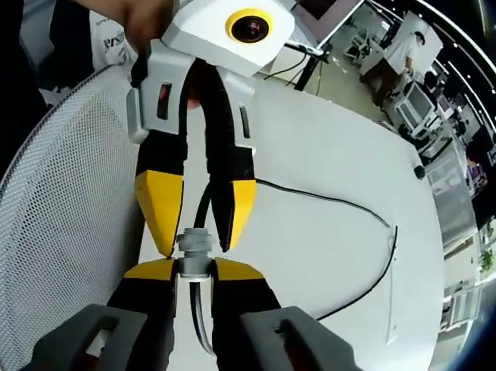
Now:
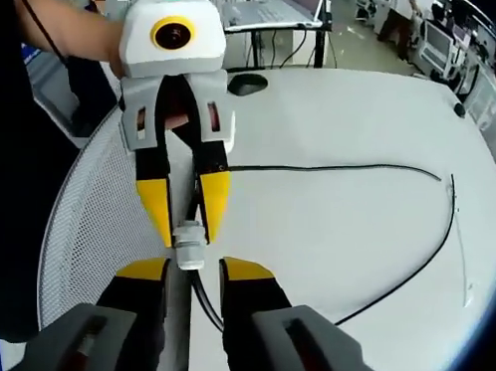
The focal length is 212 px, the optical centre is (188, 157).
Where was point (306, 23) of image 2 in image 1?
[307, 47]
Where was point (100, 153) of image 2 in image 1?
[69, 119]
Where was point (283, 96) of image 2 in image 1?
[264, 108]
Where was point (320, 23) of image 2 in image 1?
[320, 52]
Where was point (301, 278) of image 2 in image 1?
hidden
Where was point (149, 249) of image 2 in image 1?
[99, 233]
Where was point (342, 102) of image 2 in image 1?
[314, 131]
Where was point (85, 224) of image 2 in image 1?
[38, 198]
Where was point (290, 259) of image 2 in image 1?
hidden
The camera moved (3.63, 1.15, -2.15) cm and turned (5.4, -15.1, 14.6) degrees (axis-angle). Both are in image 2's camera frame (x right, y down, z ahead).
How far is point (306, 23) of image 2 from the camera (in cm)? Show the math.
Match in image 1: (307, 47)
Lens distortion: too large to triangulate
Estimated depth ≈ 38.7 cm
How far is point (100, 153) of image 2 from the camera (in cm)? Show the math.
Match in image 1: (69, 119)
Lens distortion: too large to triangulate
Estimated depth ≈ 26.2 cm
